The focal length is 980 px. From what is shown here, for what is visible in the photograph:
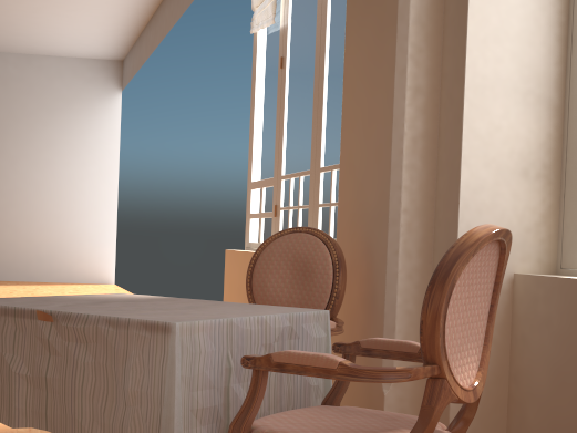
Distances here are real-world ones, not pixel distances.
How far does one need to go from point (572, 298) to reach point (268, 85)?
14.4 ft

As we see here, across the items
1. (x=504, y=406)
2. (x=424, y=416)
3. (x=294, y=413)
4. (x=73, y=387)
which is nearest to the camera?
(x=424, y=416)

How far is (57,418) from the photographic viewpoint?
2.38m

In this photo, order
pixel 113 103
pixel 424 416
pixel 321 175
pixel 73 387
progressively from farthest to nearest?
pixel 113 103 > pixel 321 175 > pixel 73 387 > pixel 424 416

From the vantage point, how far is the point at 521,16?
3293 mm

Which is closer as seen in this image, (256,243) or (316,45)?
(316,45)

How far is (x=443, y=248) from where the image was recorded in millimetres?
3317

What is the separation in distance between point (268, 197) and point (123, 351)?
15.3ft

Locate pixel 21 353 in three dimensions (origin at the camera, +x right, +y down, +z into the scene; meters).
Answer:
(-0.68, 0.35, 2.44)

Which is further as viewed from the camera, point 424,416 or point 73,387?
point 73,387

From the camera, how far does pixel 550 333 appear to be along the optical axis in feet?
9.98

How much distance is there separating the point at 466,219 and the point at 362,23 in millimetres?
931

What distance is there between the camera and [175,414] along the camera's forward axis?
2.20 metres

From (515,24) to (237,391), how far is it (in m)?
1.59

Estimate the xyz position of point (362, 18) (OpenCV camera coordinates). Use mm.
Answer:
(270, -735, 3737)

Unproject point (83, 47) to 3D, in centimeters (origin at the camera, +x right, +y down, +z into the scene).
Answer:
(-342, -283, 1626)

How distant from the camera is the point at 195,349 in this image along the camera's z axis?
2278 mm

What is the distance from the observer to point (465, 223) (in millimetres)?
3230

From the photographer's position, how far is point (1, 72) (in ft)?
55.3

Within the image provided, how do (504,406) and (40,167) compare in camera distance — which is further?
(40,167)

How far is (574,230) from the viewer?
323 centimetres

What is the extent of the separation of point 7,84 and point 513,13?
14.8m

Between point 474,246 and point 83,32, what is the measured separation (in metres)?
13.7
